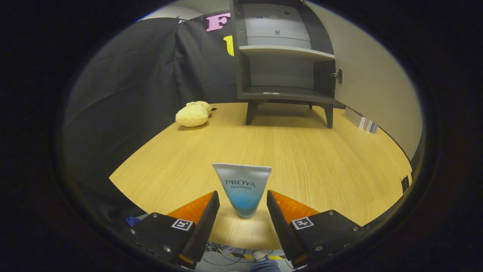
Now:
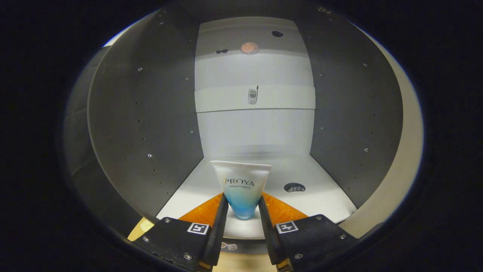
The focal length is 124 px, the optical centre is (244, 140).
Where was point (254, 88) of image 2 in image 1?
[278, 30]
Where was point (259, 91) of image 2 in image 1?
[280, 31]
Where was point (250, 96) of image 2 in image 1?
[276, 33]
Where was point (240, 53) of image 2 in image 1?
[269, 18]
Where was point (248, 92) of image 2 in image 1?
[275, 31]
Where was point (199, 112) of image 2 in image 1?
[249, 37]
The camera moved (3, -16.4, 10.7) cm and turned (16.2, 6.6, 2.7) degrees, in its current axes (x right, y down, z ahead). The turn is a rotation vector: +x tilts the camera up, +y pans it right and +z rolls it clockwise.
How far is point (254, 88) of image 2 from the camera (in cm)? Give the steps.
In image 1: (278, 30)
Lens distortion: too large to triangulate
Estimated depth ≈ 12.3 cm
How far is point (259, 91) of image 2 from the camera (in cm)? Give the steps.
In image 1: (280, 31)
Lens distortion: too large to triangulate
Estimated depth ≈ 12.4 cm
